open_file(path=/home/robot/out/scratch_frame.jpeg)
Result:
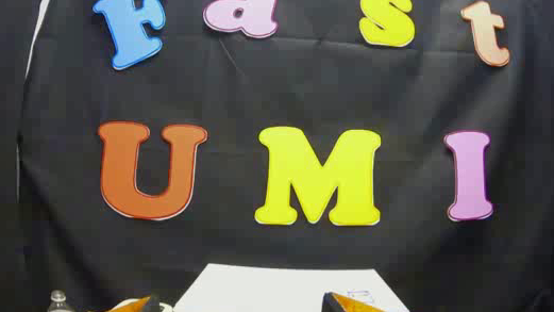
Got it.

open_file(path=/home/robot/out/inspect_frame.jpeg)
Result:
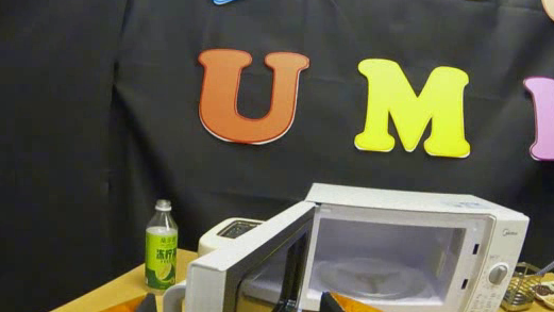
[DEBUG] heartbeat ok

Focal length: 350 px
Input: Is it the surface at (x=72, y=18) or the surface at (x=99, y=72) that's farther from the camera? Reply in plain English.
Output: Out of the surface at (x=72, y=18) and the surface at (x=99, y=72), the one further from the camera is the surface at (x=99, y=72).
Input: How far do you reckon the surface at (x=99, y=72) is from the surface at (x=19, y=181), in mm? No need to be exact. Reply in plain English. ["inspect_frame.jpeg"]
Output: The 3D distance between the surface at (x=99, y=72) and the surface at (x=19, y=181) comes to 431 mm.
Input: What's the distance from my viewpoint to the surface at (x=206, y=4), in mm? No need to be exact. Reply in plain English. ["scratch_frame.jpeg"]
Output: The camera depth at the surface at (x=206, y=4) is 952 mm.
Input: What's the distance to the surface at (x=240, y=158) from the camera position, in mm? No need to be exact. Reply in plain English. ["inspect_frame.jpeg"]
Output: Judging by eye, the surface at (x=240, y=158) is 953 mm from the camera.
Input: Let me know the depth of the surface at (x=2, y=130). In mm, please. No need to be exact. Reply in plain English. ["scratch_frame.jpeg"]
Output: The photo places the surface at (x=2, y=130) at a depth of 749 mm.
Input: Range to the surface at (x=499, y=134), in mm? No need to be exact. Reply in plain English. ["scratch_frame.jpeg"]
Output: The camera depth at the surface at (x=499, y=134) is 937 mm.
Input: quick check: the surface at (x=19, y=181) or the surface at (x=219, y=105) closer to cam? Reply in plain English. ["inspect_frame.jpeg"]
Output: Depth-wise, of the surface at (x=19, y=181) and the surface at (x=219, y=105), the nearer is the surface at (x=19, y=181).
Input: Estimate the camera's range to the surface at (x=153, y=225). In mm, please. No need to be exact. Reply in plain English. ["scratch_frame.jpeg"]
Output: The surface at (x=153, y=225) lies at roughly 886 mm from the camera.
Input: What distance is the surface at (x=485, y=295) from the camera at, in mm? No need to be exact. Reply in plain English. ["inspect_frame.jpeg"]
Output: The range from the camera to the surface at (x=485, y=295) is 487 mm.
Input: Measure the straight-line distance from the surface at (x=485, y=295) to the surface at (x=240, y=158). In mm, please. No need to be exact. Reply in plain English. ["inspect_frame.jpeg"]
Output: The straight-line distance between the surface at (x=485, y=295) and the surface at (x=240, y=158) is 729 mm.
